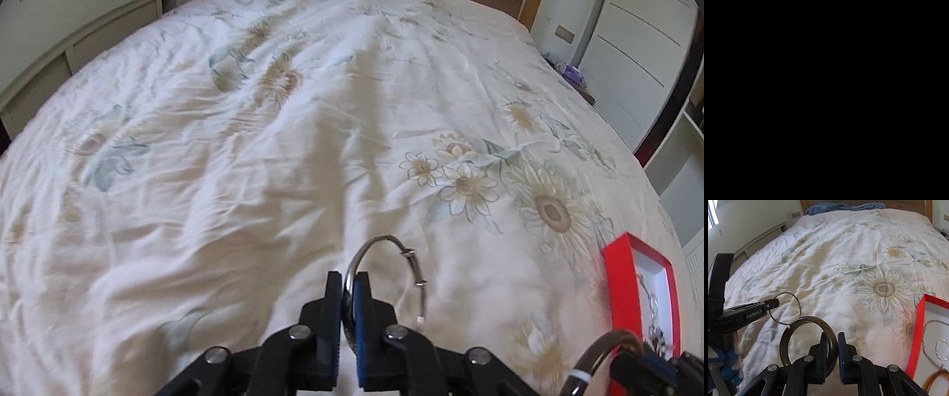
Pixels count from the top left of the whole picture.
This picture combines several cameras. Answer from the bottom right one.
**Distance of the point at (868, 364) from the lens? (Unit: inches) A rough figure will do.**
approx. 3 in

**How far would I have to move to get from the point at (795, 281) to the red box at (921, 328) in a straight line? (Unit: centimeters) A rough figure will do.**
approx. 31 cm

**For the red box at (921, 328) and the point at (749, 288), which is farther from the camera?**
the point at (749, 288)

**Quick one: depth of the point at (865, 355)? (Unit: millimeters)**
approx. 160 mm

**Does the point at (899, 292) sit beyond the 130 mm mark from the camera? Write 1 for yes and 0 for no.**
1

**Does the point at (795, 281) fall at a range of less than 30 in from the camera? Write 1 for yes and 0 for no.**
1

